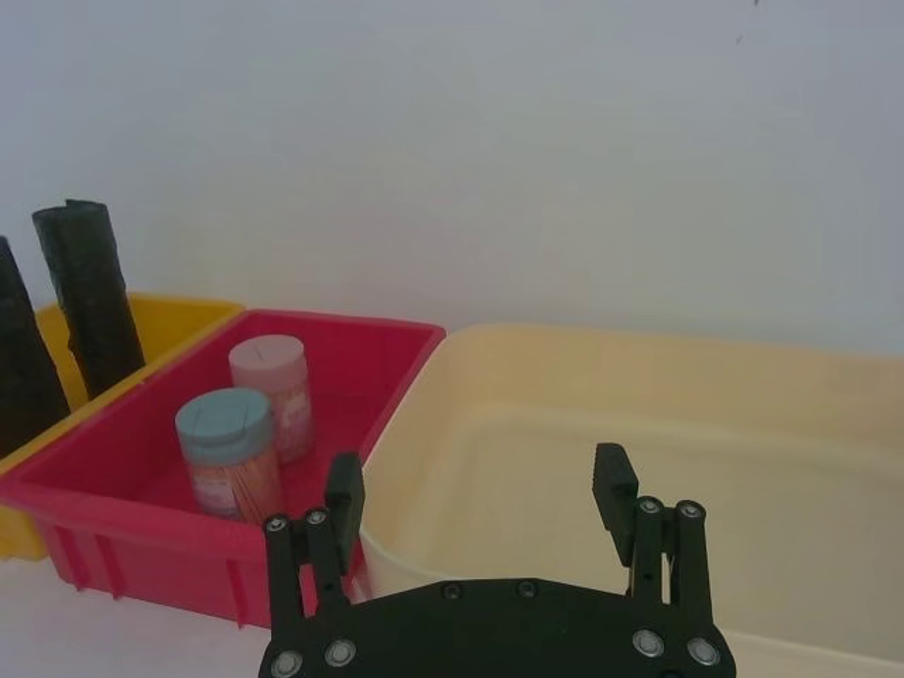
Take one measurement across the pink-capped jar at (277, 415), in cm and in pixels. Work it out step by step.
Real size ≈ 9.2 cm
Endpoints: (263, 335), (286, 463)
Size in pixels = √((286 - 263)² + (463 - 335)²) = 130 px
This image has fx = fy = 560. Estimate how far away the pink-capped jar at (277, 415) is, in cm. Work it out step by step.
Distance = focal length × real size / size in pixels = 560 × 9.2 / 130 = 39.6 cm
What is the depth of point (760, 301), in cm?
49.1
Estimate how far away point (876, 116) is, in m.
0.419
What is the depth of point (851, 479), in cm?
38.8
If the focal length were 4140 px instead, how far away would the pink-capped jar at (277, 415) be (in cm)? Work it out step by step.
Distance = focal length × real size / size in pixels = 4140 × 9.2 / 130 = 293.0 cm
